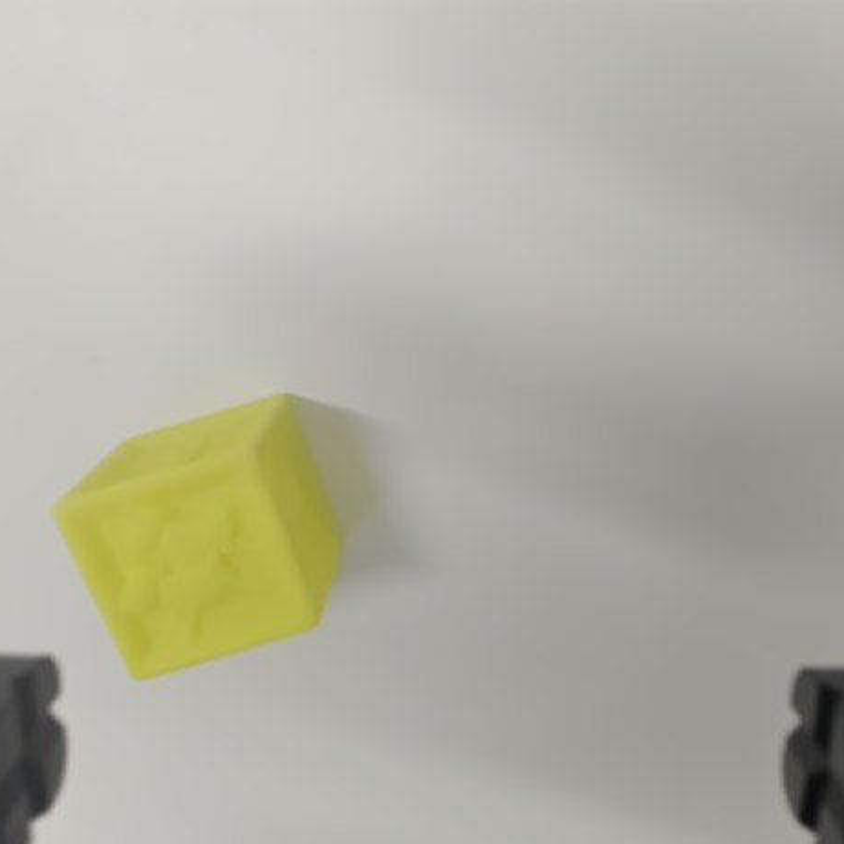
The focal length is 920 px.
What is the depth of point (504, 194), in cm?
26.3
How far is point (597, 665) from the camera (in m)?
0.312
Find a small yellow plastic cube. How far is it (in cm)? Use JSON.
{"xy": [202, 531], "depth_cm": 24.1}
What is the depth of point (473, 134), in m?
0.258
